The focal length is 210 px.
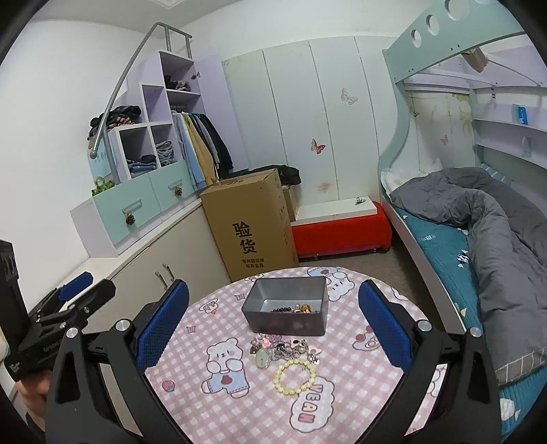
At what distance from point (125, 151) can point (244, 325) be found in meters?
1.261

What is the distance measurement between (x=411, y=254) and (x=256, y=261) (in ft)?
3.194

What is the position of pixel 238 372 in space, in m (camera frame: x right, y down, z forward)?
(-0.058, 0.257, 0.292)

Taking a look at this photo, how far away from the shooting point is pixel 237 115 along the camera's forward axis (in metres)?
1.640

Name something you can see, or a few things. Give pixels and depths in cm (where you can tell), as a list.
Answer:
- dark rectangular tin [287, 323]: 33.2 cm
- round pink-checked table [212, 410]
- cream beaded bracelet [295, 376]
- tangled metal charms [284, 347]: 32.6 cm

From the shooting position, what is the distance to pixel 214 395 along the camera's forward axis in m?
0.250

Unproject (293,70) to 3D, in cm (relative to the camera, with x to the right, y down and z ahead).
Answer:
(16.7, -124.1, 139.1)

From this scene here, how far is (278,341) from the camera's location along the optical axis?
343mm

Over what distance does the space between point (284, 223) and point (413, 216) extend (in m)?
0.848

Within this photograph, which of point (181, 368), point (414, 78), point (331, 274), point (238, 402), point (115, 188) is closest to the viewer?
point (238, 402)

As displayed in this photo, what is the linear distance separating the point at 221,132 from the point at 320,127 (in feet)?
2.727

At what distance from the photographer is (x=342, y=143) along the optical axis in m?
1.582

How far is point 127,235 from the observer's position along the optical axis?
826 mm

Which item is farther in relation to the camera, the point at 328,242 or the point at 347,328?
the point at 328,242

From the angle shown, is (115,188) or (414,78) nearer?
(115,188)

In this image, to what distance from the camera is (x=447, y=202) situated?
92.2cm

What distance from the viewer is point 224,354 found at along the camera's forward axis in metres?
0.335

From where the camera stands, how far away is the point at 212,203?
123.3 centimetres
